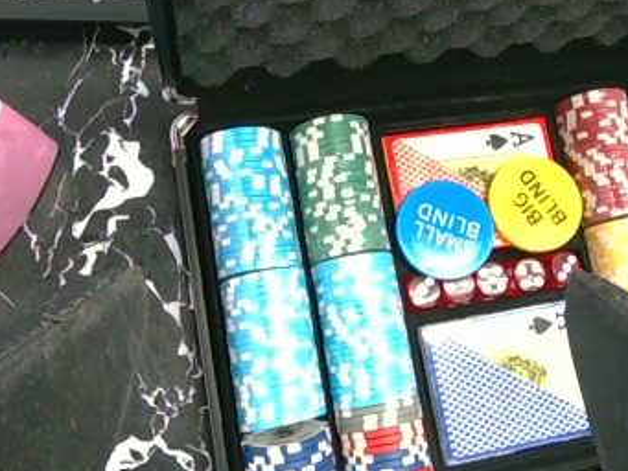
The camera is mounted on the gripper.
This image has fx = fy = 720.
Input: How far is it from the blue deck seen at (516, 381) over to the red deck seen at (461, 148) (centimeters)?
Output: Just about 12.0cm.
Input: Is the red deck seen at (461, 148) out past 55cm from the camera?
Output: No.
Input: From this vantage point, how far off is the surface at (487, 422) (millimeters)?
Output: 337mm from the camera.
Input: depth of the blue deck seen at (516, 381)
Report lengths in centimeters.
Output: Roughly 34.2cm from the viewpoint.
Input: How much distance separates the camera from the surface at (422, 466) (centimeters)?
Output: About 31.9cm from the camera.
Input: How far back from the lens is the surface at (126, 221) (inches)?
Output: Its depth is about 14.6in.
